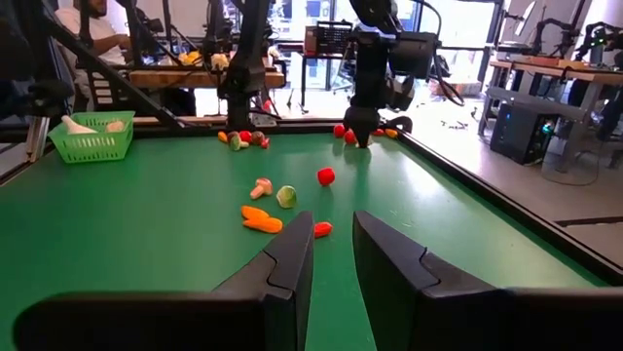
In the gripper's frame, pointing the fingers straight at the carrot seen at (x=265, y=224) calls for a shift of 3 inches left and 5 inches down.
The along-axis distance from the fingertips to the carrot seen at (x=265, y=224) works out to 10 inches.
